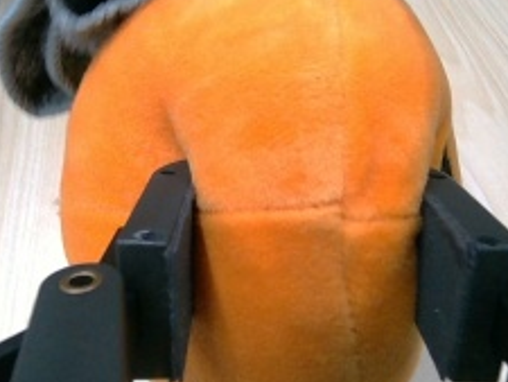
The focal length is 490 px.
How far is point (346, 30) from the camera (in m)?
0.08
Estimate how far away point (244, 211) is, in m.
0.08
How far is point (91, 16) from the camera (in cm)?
10.7
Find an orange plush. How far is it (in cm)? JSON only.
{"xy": [278, 172], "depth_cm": 8.0}
